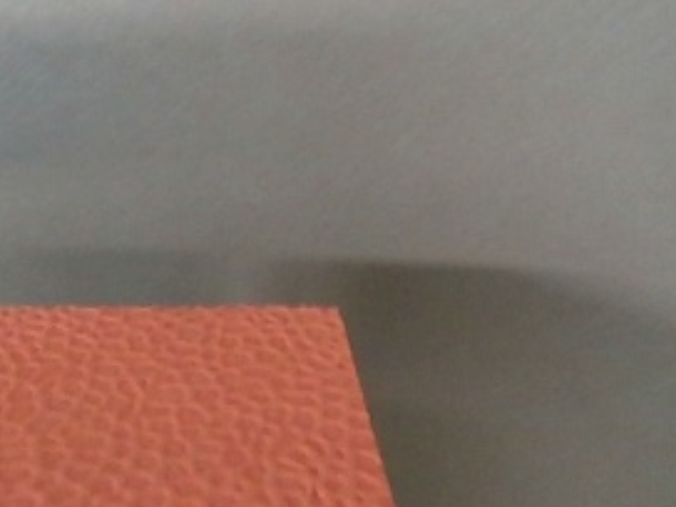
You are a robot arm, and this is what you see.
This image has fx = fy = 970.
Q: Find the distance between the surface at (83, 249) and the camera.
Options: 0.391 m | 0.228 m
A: 0.228 m
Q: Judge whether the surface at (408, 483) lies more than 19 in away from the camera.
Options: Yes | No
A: No
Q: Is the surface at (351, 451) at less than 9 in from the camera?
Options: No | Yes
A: Yes
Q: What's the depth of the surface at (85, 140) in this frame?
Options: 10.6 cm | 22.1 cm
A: 22.1 cm
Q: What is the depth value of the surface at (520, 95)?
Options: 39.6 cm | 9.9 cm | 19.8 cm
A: 19.8 cm
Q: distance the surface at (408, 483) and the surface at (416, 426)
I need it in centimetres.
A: 1.4 cm
